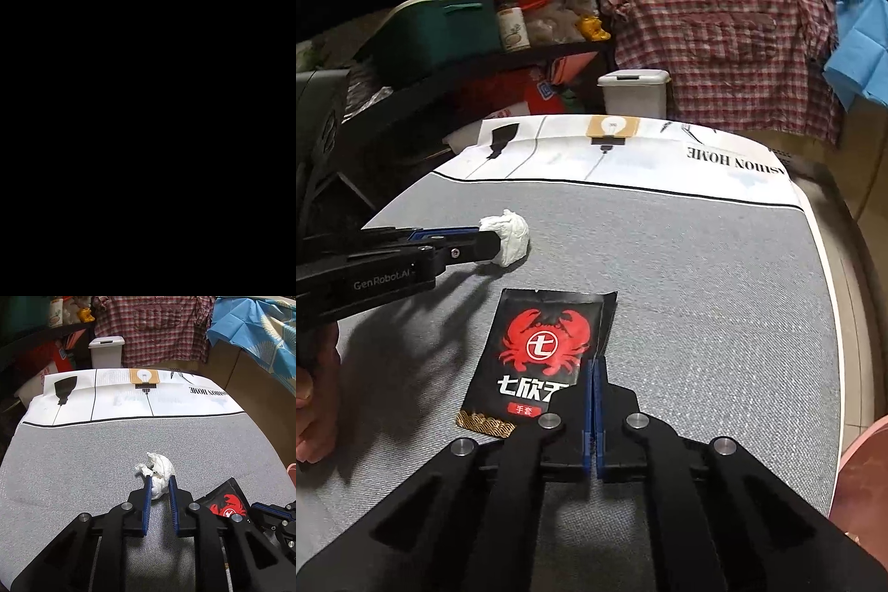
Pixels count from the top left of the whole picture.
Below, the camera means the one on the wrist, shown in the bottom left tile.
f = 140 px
Q: From this vantage point, how far off is the white lidded bin at (106, 352)? (in centimeters)
A: The white lidded bin at (106, 352) sits about 60.8 cm away.
Q: From this vantage point, how far off is the packet at (226, 500)? (in centimeters)
A: The packet at (226, 500) sits about 13.0 cm away.
Q: From this vantage point, how far off is the grey tablecloth at (69, 467)? (in centimeters)
A: The grey tablecloth at (69, 467) sits about 14.6 cm away.
Q: From this vantage point, how far off is the crumpled white tissue at (160, 468)? (in centimeters)
A: The crumpled white tissue at (160, 468) sits about 12.9 cm away.
